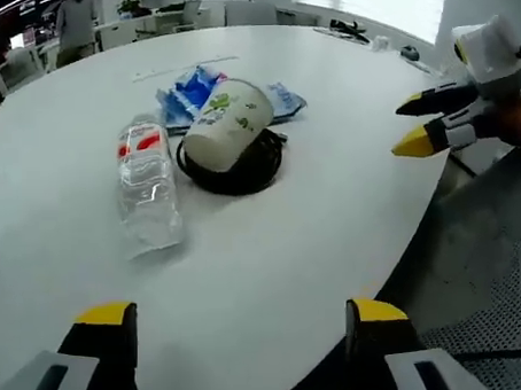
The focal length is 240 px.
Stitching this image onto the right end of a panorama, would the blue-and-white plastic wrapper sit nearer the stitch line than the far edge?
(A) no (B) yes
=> (B)
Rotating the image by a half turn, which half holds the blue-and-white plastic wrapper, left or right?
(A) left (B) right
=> (B)
